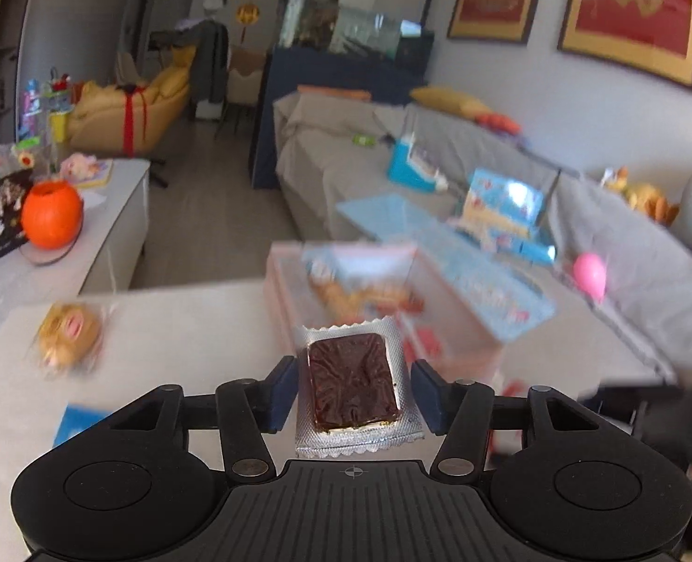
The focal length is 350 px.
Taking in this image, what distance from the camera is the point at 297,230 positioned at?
171.5 centimetres

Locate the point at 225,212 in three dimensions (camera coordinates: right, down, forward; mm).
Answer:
(-630, -358, 1726)

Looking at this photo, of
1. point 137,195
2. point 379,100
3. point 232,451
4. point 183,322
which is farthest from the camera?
point 379,100

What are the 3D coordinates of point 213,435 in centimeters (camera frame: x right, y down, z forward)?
(-10.7, 12.4, 24.6)

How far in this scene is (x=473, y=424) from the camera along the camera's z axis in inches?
2.95

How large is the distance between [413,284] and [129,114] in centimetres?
174.4

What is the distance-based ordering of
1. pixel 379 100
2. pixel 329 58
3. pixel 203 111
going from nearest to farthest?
pixel 329 58 → pixel 379 100 → pixel 203 111

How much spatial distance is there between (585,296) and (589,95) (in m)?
0.88

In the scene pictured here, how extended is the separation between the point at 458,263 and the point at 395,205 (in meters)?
0.33

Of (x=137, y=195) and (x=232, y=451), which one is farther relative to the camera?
(x=137, y=195)

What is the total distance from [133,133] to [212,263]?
940 millimetres

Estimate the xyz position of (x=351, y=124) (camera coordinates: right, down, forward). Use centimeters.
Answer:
(2.8, -84.5, 175.1)

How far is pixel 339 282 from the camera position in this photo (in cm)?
35.7

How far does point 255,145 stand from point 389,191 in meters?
1.31

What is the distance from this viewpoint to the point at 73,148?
1.33 metres

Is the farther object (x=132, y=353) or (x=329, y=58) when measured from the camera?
(x=329, y=58)

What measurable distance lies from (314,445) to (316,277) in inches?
9.50

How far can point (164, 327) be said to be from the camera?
32.7 centimetres

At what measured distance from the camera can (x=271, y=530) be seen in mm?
44

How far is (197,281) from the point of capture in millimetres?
1222

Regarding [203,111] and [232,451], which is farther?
[203,111]

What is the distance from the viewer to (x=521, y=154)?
112.6 cm

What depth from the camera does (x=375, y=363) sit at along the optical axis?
14.9 cm
